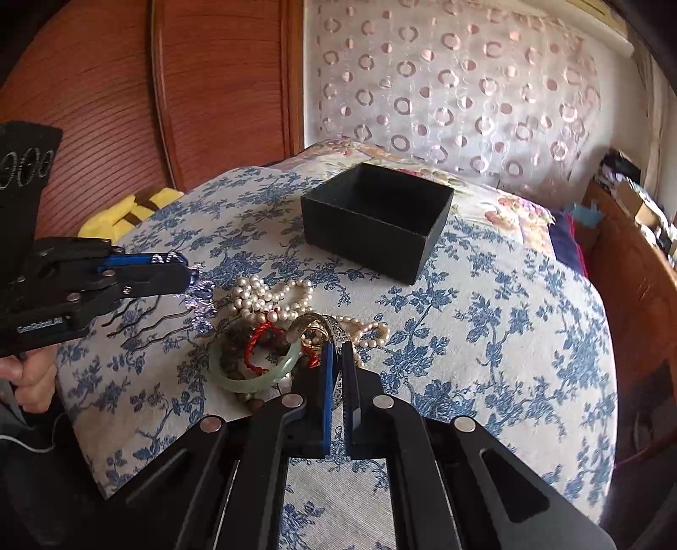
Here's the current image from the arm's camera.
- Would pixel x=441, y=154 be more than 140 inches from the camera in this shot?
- nope
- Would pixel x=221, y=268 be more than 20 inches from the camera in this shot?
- nope
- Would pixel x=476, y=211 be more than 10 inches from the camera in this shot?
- yep
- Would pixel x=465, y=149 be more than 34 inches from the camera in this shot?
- yep
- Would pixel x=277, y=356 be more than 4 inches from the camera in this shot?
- yep
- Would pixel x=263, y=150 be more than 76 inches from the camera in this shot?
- nope
